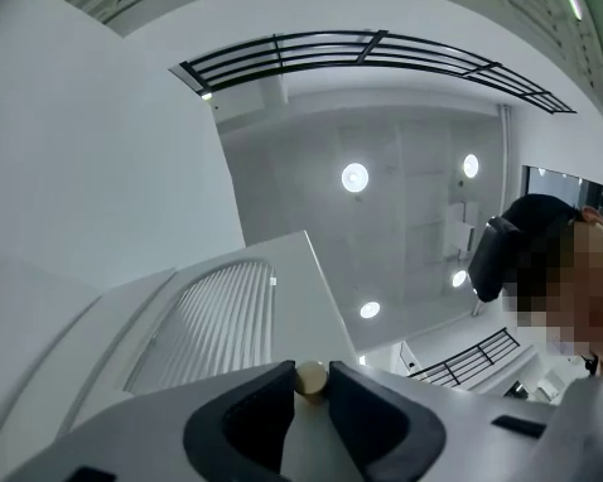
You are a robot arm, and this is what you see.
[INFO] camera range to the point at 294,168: 4279 mm
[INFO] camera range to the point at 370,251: 5012 mm
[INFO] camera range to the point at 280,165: 4237 mm
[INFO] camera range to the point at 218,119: 3853 mm
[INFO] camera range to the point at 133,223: 554 mm
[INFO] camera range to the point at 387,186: 4479 mm
